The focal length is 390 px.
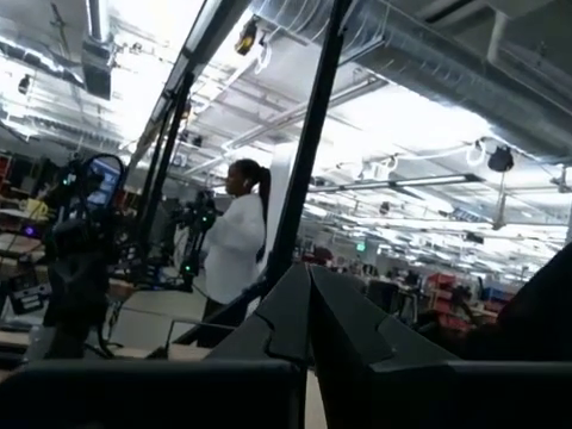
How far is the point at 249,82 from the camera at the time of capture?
4311 mm

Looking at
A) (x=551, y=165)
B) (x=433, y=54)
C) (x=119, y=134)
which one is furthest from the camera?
(x=119, y=134)

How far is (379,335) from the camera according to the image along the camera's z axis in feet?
0.22

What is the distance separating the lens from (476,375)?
3.6 centimetres

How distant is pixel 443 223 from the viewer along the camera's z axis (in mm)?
5338

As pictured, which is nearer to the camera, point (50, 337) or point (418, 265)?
point (50, 337)

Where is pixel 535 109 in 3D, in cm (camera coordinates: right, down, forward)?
(200.2, -84.6, 311.0)

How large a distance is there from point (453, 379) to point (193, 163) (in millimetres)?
5537

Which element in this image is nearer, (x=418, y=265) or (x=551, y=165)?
(x=551, y=165)

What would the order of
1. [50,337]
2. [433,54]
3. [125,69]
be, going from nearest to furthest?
1. [50,337]
2. [433,54]
3. [125,69]

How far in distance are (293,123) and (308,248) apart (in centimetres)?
174.5

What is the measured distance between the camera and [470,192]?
509.3cm

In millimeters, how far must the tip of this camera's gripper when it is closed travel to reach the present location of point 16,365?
738

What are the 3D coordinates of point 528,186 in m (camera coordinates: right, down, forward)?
(2.905, -0.335, 4.645)

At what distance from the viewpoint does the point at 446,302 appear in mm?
4727

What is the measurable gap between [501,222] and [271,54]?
11.730ft

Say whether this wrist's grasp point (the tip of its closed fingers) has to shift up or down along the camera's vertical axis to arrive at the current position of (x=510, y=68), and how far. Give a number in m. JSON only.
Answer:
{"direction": "up", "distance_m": 1.058}

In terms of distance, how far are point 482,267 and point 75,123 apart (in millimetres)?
5802

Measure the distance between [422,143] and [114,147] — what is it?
158.56 inches

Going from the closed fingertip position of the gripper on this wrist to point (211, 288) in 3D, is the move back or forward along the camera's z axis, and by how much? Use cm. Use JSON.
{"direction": "forward", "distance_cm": 200.3}

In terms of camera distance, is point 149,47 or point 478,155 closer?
point 149,47

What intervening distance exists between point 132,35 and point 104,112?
5.436ft

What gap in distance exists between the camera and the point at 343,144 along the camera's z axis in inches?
195.27

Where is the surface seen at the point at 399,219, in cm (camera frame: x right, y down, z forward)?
(159.6, 7.7, 545.5)

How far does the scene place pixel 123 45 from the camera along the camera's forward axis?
12.864ft

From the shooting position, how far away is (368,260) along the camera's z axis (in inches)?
213.28

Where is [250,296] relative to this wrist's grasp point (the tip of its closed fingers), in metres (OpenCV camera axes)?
(-0.083, 0.153, 0.705)
